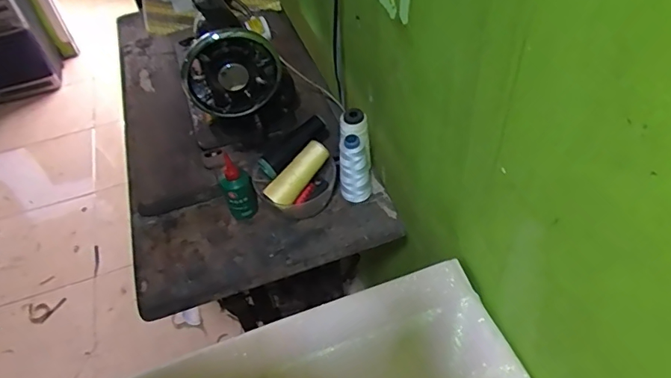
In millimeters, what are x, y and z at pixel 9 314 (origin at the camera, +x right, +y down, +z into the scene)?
(-955, 369, 1430)

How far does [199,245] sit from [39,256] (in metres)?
1.094

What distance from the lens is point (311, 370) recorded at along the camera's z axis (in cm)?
56.8

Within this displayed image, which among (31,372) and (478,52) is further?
(31,372)

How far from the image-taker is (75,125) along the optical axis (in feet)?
6.456

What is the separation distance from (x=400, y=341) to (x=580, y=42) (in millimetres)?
388

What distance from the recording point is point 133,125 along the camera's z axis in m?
0.852

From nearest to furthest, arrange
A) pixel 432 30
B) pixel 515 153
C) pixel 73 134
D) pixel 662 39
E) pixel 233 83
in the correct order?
pixel 662 39, pixel 515 153, pixel 432 30, pixel 233 83, pixel 73 134

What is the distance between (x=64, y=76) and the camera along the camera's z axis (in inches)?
86.52

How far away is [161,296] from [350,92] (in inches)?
18.96

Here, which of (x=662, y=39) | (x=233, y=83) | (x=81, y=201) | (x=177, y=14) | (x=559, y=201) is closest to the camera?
(x=662, y=39)

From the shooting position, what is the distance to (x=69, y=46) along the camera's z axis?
227.7cm

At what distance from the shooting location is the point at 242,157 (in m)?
0.789

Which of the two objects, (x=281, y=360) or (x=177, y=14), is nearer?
(x=281, y=360)

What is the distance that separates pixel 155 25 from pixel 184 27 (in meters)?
0.076

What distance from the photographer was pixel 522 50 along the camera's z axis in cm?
39.0

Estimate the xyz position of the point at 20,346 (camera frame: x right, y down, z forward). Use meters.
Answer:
(-0.890, 0.444, 1.379)

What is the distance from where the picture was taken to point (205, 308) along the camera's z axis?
4.705 feet

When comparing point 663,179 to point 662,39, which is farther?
point 663,179

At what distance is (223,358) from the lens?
57.8 cm

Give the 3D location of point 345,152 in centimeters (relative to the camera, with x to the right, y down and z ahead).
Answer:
(1.4, -5.1, 67.7)

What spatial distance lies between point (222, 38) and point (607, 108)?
0.476m
